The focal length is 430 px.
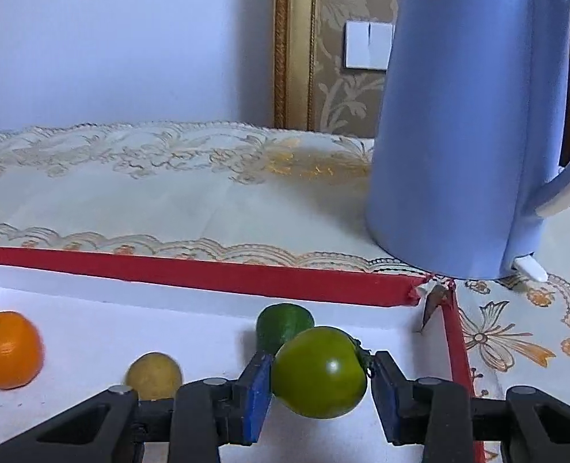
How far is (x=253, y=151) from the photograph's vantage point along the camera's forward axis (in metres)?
0.50

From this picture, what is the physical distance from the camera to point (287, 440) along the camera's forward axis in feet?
0.60

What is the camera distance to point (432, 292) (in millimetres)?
228

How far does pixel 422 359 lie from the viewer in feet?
0.71

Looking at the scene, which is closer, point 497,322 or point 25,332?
point 25,332

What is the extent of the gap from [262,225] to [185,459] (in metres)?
0.30

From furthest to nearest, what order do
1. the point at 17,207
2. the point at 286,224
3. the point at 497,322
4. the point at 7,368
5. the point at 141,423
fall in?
the point at 17,207
the point at 286,224
the point at 497,322
the point at 7,368
the point at 141,423

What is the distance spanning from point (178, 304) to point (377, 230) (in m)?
0.16

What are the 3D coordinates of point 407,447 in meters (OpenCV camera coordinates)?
(0.055, 0.099, 0.174)

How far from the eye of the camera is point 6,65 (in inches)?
32.95

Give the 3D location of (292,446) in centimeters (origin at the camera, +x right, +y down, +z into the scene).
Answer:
(0.2, 9.7, 17.9)

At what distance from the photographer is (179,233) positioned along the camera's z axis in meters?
0.35

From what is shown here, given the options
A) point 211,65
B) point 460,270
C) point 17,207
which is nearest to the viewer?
point 460,270

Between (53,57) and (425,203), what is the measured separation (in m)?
0.93

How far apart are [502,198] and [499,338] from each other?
9.2 cm

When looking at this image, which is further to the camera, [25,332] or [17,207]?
[17,207]

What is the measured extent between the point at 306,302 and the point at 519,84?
0.610ft

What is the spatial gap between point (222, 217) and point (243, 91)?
1.958ft

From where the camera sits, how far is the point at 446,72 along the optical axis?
241mm

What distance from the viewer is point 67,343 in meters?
0.23

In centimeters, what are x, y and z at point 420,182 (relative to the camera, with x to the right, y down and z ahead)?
(9.1, -3.4, 28.0)

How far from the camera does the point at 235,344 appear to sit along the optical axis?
23.4cm

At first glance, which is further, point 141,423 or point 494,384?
point 494,384
